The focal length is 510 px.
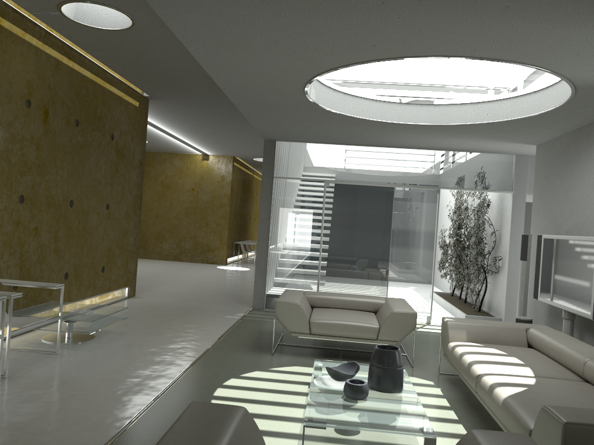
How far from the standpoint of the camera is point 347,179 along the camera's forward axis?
8.10 metres

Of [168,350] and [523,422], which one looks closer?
[523,422]

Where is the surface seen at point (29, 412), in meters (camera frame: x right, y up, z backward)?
(-1.80, -1.28, -3.46)

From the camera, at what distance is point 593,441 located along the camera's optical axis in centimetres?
235

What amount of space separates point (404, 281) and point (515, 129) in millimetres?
2897

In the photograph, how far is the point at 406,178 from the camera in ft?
26.3

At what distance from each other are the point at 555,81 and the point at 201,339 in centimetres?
459

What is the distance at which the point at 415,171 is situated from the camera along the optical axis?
26.3 feet

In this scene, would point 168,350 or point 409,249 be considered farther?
point 409,249

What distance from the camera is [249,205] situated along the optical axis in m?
18.9

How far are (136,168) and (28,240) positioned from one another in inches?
117

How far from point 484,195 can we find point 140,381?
6548 millimetres

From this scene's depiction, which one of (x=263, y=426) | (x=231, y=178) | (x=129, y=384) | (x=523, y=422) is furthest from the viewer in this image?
(x=231, y=178)

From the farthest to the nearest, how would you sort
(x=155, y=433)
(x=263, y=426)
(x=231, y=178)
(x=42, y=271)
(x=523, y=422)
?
(x=231, y=178) > (x=42, y=271) > (x=263, y=426) > (x=155, y=433) > (x=523, y=422)

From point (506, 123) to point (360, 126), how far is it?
68.0 inches

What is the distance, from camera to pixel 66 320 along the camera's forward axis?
506 cm

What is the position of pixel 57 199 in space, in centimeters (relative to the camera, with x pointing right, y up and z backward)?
(-281, 27, -604)

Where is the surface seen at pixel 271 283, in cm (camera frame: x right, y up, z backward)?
(-41, -96, -818)

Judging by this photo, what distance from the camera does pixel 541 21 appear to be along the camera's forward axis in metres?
3.06

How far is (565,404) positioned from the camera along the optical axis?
3.07 metres

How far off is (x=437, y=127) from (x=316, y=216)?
8.29ft

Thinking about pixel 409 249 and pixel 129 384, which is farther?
pixel 409 249

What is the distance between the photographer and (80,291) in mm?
6745
